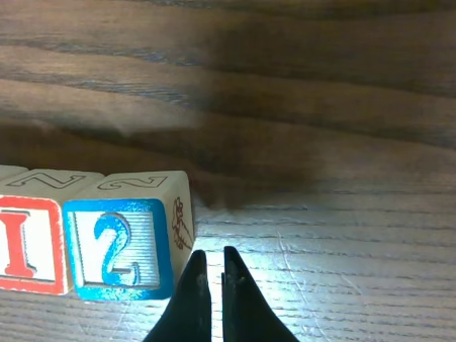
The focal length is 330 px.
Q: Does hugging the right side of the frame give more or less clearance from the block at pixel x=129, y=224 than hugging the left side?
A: more
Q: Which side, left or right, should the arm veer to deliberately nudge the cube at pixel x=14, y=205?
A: left
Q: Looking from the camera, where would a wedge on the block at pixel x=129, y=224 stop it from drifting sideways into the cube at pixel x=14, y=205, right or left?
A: left
